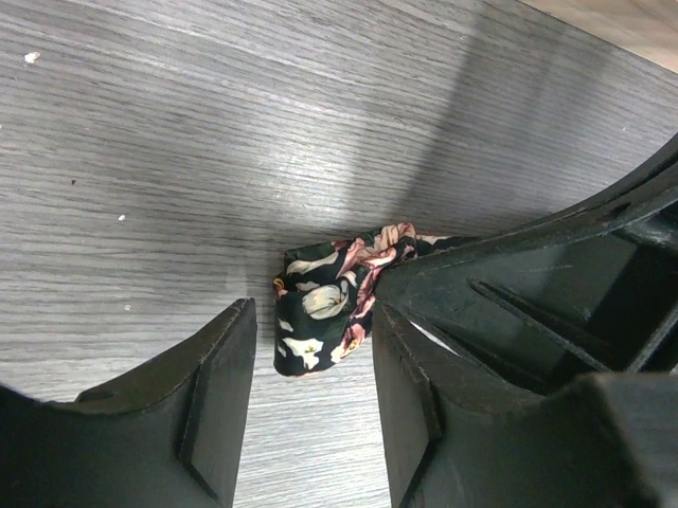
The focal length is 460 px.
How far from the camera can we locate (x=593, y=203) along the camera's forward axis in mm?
144

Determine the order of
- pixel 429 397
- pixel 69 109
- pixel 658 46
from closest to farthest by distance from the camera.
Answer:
pixel 429 397, pixel 69 109, pixel 658 46

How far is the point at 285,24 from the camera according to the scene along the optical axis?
0.433ft

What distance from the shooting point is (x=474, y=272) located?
0.15 meters

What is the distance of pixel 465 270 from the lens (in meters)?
0.15

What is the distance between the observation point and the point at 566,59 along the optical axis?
0.19 m

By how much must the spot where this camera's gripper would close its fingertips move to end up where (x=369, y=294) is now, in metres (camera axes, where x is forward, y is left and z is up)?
(0.014, -0.019, 0.004)

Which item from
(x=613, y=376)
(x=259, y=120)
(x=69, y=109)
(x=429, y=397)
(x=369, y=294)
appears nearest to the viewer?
(x=613, y=376)

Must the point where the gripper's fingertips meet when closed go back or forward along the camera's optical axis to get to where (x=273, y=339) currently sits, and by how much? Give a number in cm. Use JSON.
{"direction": "forward", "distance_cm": 2.5}

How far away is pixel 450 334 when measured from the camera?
0.16 m

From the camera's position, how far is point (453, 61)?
0.537 feet

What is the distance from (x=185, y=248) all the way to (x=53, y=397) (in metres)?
0.06

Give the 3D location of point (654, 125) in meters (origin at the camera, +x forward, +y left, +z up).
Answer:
(0.233, -0.157, 0.064)

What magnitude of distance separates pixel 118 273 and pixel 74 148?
0.04m

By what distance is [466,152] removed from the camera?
7.19 inches

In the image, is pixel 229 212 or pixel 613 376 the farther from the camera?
pixel 229 212

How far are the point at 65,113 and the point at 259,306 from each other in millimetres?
86

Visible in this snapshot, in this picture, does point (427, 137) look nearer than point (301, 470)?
Yes

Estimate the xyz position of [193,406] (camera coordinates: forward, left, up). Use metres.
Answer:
(0.078, 0.025, -0.027)

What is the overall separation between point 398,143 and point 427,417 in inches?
4.40

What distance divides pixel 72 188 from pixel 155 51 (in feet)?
0.14

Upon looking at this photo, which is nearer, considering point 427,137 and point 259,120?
point 259,120

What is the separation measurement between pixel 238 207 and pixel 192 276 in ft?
0.09

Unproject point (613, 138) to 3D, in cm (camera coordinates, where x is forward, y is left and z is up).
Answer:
(22.2, -13.1, 5.5)

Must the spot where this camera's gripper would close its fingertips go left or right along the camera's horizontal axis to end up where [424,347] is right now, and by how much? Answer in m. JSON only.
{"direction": "right", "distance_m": 0.028}

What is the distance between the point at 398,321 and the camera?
4.87 inches

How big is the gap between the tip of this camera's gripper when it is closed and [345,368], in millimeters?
60
